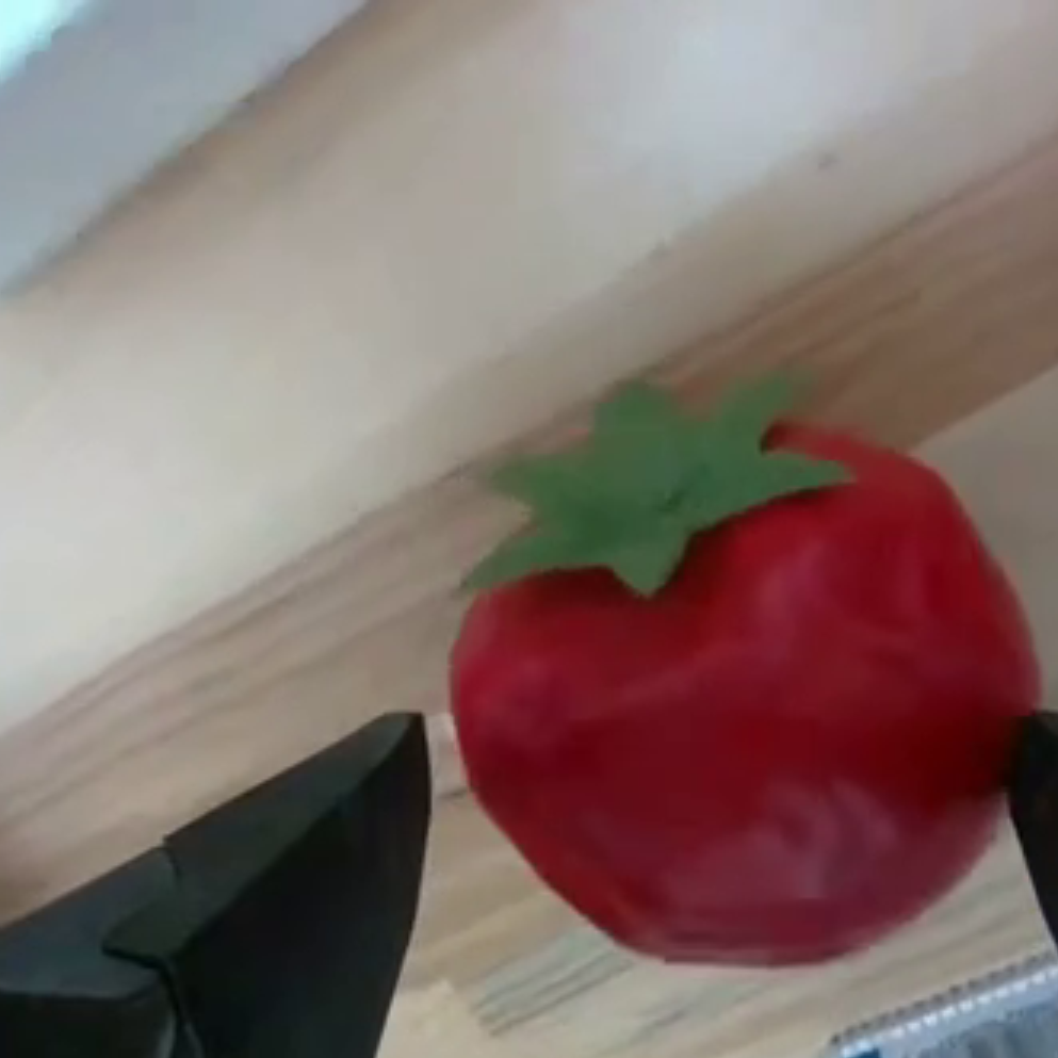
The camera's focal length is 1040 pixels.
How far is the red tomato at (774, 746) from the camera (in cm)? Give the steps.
Physical size ≈ 4.6 cm
Endpoints: (675, 571), (881, 936)
Size in pixels = sqrt((881 - 675)^2 + (936 - 571)^2) = 419 px
Depth = focal length * physical size / size in pixels = 1040 * 4.6 / 419 = 11.4 cm
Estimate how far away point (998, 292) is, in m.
0.146
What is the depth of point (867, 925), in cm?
11.3
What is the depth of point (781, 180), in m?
0.144
